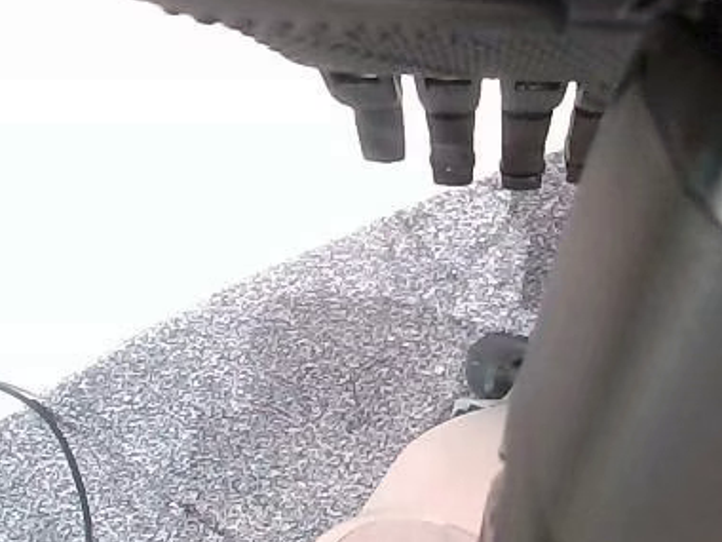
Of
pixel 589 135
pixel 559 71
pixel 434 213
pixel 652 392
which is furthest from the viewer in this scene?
pixel 434 213

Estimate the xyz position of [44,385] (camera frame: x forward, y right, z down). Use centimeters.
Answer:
(58.5, -26.9, 9.6)

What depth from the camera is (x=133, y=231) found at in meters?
0.566

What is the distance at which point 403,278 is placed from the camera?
502 mm

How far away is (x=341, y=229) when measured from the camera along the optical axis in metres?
0.516

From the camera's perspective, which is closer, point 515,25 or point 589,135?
point 515,25

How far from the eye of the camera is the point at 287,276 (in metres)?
0.530

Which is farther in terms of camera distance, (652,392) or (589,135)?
(589,135)

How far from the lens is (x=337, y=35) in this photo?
0.076 meters

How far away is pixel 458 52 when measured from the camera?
0.080 m

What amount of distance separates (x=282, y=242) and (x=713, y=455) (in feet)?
1.595

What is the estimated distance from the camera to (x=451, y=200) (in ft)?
1.606

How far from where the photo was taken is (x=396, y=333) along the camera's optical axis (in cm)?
50.4

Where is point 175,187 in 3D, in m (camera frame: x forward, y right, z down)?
(0.556, -0.161, -0.077)

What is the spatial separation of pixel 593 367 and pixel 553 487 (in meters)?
0.020

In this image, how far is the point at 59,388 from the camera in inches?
22.89

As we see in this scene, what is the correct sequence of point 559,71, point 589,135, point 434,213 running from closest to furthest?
point 559,71 → point 589,135 → point 434,213

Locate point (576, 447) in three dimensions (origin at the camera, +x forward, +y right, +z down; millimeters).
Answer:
(69, 26, 22)

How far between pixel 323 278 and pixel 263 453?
156mm

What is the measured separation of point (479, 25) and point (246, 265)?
0.487m

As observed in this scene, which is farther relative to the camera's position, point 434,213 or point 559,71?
point 434,213

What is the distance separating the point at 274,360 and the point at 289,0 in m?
0.483

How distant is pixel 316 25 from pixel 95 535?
59.8 centimetres
